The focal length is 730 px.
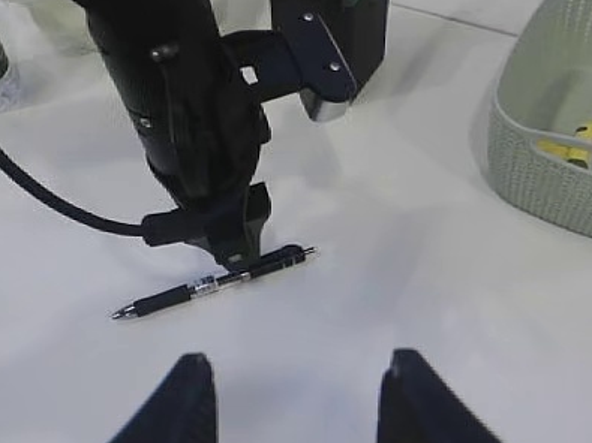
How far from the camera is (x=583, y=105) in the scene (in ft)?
2.004

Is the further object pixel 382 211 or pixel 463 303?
pixel 382 211

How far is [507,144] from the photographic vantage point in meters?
0.499

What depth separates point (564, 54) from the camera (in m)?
0.618

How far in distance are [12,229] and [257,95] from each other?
0.887 ft

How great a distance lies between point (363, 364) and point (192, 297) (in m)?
0.127

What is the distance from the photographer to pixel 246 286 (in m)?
0.518

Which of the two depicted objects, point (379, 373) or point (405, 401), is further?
point (379, 373)

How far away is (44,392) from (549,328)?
331 millimetres

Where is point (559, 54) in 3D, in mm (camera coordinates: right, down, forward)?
(220, -139, 614)

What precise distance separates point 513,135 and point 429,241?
9.8 centimetres

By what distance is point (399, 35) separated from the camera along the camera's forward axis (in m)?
0.678

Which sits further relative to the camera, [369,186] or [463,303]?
[369,186]

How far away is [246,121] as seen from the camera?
1.238ft

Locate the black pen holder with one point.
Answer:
[334, 8]

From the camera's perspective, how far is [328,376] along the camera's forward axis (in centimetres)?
47.2

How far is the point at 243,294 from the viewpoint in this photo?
1.688 ft

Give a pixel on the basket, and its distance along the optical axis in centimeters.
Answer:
(520, 148), 48.8 centimeters

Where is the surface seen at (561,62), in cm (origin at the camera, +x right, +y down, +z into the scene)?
(22.3, -13.4, 62.0)
